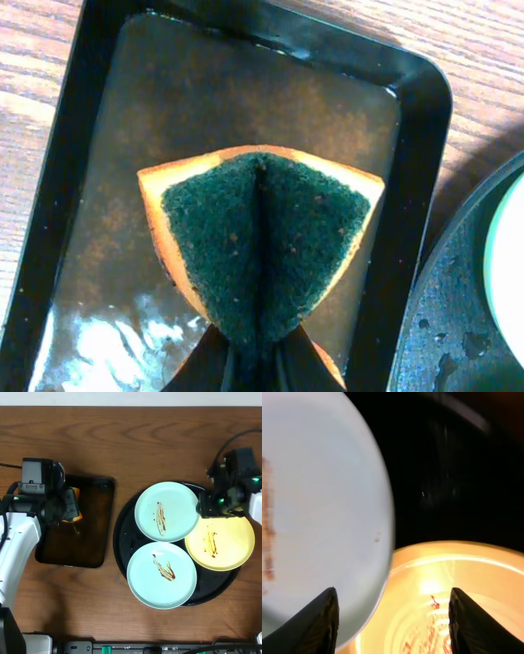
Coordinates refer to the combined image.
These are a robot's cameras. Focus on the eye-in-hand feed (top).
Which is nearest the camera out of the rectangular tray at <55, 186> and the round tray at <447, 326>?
The rectangular tray is closer.
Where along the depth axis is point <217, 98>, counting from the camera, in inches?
It's 7.9 inches away.
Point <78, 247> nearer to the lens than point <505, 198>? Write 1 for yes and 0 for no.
1
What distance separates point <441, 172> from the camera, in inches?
It's about 9.4 inches away.
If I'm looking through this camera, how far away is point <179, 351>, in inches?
Roughly 7.9 inches.
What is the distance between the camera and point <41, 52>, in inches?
Depth: 7.2 inches.
